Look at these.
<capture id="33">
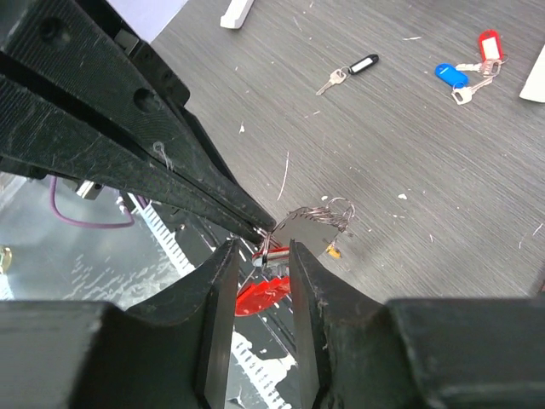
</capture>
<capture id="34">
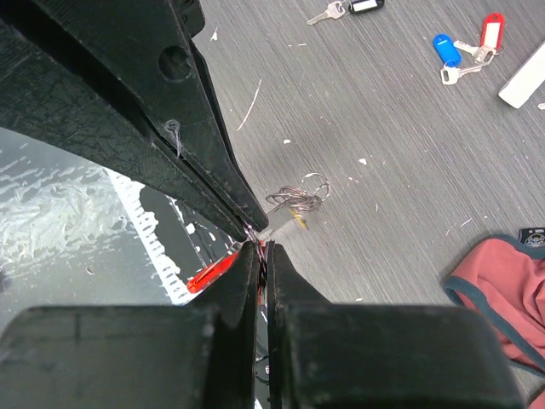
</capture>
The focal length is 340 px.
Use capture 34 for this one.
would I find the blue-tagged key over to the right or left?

right

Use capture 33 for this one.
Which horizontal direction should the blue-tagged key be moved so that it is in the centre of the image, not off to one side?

left

